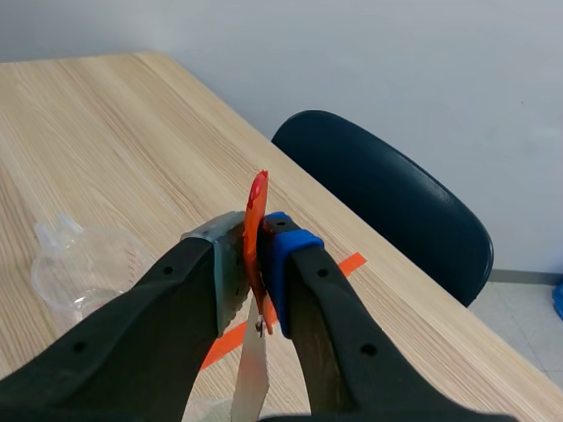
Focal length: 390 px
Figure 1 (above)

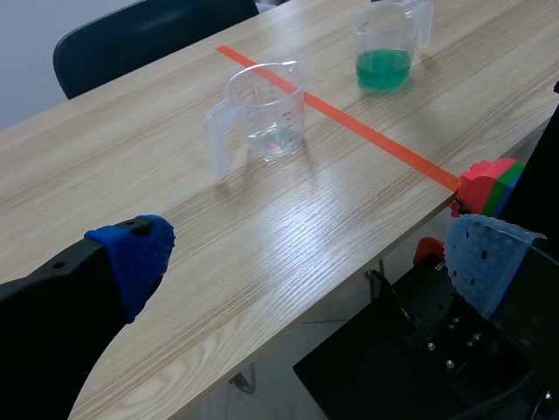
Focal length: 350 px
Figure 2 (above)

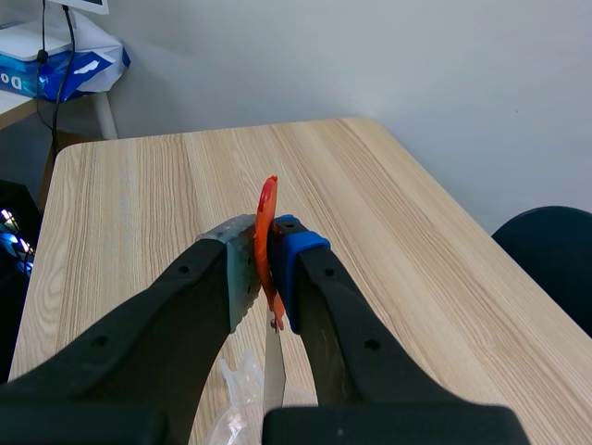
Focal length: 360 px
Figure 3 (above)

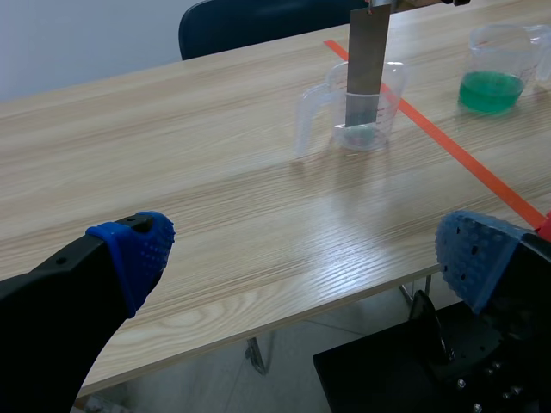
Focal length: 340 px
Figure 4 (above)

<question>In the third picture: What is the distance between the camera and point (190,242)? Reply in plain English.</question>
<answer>Seen from the camera, point (190,242) lies at a depth of 18.4 inches.</answer>
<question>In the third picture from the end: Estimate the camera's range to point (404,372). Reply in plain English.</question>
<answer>The distance between the lens and point (404,372) is 17.9 inches.</answer>
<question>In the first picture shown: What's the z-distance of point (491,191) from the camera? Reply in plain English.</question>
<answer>Point (491,191) lies at roughly 49.2 inches from the camera.</answer>
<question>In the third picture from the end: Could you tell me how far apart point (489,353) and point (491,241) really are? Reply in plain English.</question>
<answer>A string stretched from point (489,353) to point (491,241) would measure 17.3 inches.</answer>
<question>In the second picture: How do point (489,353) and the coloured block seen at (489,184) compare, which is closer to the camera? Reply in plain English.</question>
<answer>Of point (489,353) and the coloured block seen at (489,184), the lower depth value goes to the coloured block seen at (489,184).</answer>
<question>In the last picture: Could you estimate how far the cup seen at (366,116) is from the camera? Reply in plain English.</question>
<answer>The cup seen at (366,116) sits 15.3 inches from the camera.</answer>
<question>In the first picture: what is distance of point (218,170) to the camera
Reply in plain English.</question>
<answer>The camera is separated from point (218,170) by 24.1 inches.</answer>
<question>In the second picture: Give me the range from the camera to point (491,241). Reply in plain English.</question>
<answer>The distance between the lens and point (491,241) is 3.5 inches.</answer>
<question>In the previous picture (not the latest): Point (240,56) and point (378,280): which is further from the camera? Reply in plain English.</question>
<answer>Between point (240,56) and point (378,280), the one lying at greater depth is point (240,56).</answer>
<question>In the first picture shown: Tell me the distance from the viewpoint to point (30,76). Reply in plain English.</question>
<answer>Judging by eye, point (30,76) is 26.6 inches from the camera.</answer>
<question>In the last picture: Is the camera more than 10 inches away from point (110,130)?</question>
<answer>yes</answer>
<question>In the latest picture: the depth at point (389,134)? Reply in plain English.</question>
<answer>The depth of point (389,134) is 17.1 inches.</answer>
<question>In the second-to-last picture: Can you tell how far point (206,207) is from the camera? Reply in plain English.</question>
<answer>The picture puts point (206,207) at a depth of 20.3 inches.</answer>
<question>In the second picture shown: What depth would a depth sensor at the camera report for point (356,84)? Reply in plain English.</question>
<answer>Point (356,84) sits 20.2 inches from the camera.</answer>
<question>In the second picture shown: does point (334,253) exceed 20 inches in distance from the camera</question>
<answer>no</answer>
